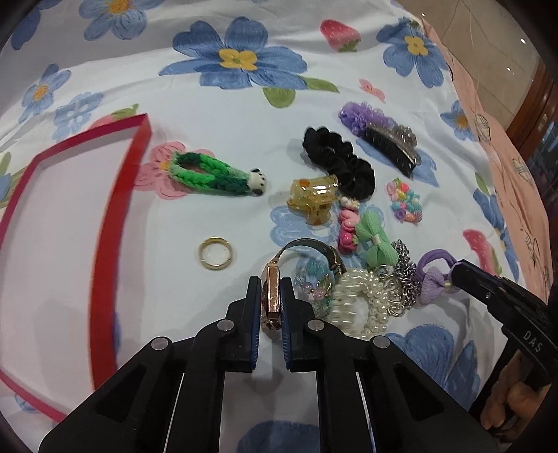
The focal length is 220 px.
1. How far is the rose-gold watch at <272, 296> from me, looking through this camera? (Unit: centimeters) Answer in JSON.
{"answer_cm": 12.0}
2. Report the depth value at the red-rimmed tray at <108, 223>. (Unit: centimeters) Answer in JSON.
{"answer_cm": 11.8}
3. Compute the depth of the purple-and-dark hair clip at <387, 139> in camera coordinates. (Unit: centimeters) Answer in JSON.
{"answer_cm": 23.7}
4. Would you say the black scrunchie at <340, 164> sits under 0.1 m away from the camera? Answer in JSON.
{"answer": false}
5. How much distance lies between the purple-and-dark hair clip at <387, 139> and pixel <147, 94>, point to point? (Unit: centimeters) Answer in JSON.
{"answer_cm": 34.5}
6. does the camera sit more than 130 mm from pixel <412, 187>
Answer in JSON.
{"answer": true}
